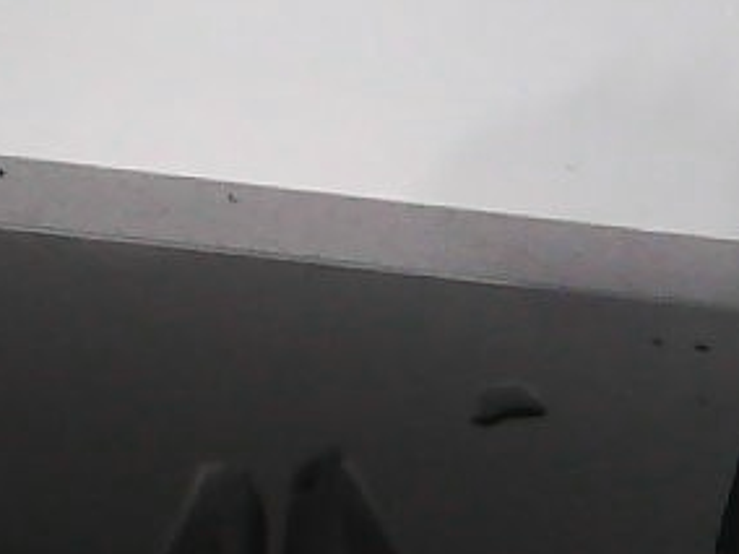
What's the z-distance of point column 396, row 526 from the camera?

In camera coordinates, point column 396, row 526 has a depth of 0.35 m.

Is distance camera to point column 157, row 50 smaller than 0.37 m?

Nope.

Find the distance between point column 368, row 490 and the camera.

Point column 368, row 490 appears at a camera distance of 0.36 m.

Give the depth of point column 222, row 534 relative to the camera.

Point column 222, row 534 has a depth from the camera of 0.10 m.

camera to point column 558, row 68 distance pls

Point column 558, row 68 appears at a camera distance of 0.57 m.

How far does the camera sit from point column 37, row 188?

The depth of point column 37, row 188 is 0.53 m.

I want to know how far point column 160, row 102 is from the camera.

The estimated depth of point column 160, row 102 from the camera is 0.56 m.

